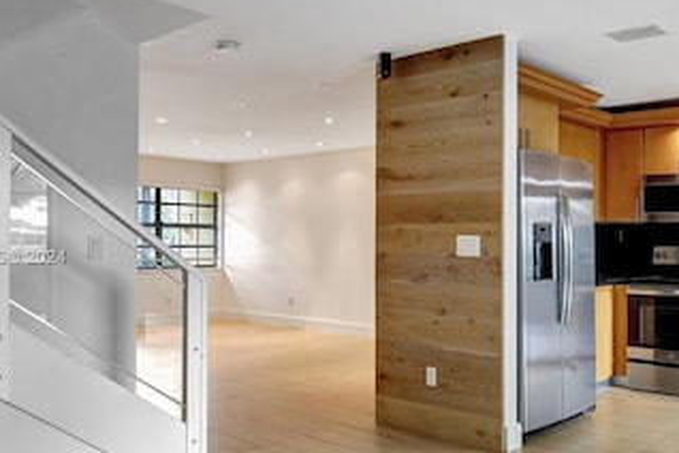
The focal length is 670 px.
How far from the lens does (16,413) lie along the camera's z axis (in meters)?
3.42

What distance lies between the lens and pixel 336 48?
15.0ft

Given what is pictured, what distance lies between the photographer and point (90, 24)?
450 centimetres

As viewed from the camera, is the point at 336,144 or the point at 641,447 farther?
the point at 336,144

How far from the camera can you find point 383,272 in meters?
4.77

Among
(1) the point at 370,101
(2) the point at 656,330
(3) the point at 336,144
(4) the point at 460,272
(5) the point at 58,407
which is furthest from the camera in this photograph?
(3) the point at 336,144

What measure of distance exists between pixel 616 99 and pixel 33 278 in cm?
460

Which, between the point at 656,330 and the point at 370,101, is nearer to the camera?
the point at 656,330

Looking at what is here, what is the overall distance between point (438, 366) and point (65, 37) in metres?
3.04

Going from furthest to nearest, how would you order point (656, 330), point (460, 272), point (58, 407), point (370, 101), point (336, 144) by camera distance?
point (336, 144) → point (370, 101) → point (656, 330) → point (460, 272) → point (58, 407)

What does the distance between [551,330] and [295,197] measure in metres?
6.57

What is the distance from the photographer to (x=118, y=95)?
4.67 meters

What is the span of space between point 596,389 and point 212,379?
3651 millimetres

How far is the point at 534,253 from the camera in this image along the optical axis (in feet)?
14.1

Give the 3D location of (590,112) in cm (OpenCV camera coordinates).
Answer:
(215, -99, 545)

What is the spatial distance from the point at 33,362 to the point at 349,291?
642cm

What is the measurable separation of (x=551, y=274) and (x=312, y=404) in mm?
2272

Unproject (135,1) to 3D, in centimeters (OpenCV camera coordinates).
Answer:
(-106, -122, 400)

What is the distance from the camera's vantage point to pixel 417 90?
4.57m

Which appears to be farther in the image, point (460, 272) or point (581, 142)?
point (581, 142)

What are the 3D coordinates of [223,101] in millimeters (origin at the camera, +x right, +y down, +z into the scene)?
(-1019, -1151, 6623)

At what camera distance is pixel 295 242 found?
34.5ft

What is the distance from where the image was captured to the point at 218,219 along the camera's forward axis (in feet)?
39.0
